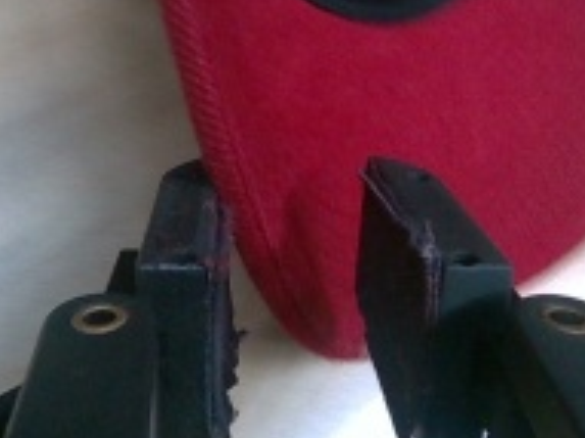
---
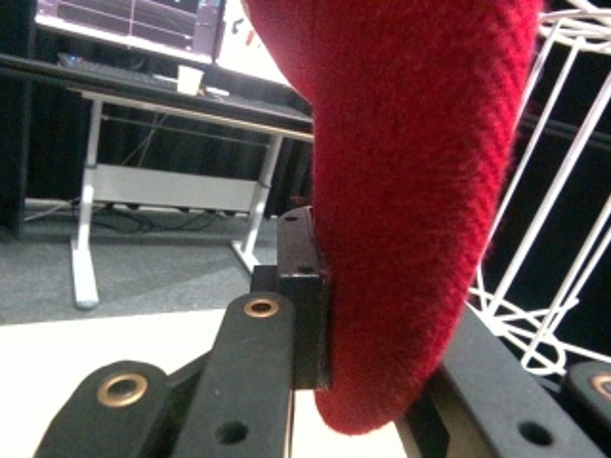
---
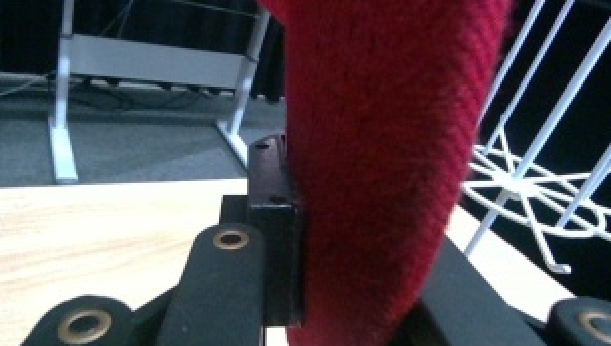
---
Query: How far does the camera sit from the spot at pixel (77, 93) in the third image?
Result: Around 182.3 centimeters
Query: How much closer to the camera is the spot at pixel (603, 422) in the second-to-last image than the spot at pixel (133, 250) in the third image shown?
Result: 34.9 centimeters
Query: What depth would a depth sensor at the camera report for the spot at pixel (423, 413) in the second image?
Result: Around 7.1 centimeters
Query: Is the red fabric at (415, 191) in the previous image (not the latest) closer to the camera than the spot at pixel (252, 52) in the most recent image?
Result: Yes
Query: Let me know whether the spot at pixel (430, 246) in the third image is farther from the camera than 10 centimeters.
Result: No
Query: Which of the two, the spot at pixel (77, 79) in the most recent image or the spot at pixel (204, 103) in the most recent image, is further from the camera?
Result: The spot at pixel (204, 103) in the most recent image
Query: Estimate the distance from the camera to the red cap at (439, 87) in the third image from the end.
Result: Around 18.4 centimeters
